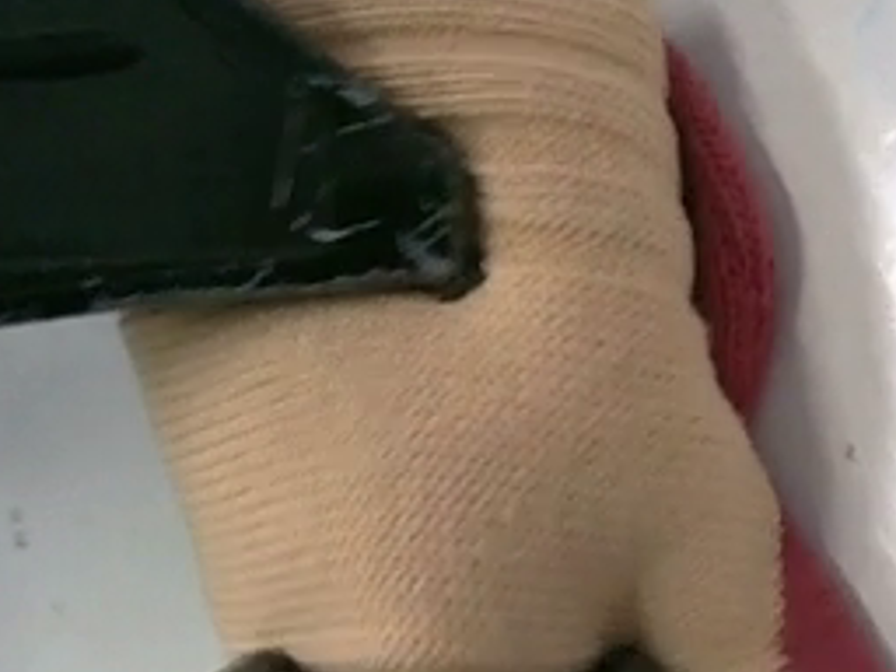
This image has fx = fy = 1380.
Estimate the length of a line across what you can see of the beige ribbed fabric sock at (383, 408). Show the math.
True size ≈ 5.8 cm
Endpoints: (169, 461), (702, 330)
Size in the image = sqrt((702 - 169)^2 + (461 - 330)^2) = 549 px
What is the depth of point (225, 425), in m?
0.14
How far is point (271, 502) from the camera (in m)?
0.14
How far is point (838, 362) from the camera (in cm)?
14.2
